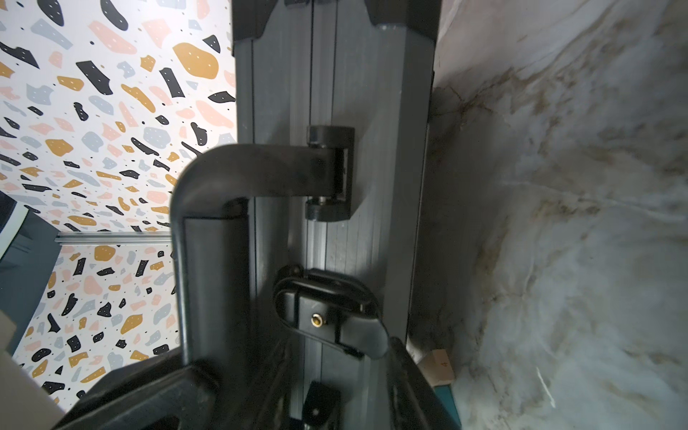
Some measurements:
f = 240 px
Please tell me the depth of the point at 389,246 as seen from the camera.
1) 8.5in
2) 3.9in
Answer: 2
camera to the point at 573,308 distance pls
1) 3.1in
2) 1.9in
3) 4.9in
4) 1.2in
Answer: 3
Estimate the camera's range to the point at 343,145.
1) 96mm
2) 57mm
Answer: 1
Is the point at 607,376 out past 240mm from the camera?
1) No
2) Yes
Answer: 1
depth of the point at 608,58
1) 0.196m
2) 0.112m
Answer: 2
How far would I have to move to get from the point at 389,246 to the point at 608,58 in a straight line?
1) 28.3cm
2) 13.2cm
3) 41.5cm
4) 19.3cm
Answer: 2
